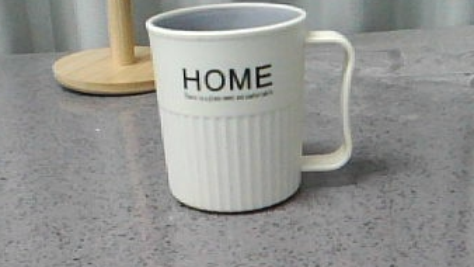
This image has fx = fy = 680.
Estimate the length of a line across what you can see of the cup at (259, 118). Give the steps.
True size ~ 11.2 cm
Opposite edges: (244, 4), (272, 205)
Size in pixels = sqrt((272 - 244)**2 + (205 - 4)**2) = 203 px
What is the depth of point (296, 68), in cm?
33.7
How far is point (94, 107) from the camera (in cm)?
55.7
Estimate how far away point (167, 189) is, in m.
0.397
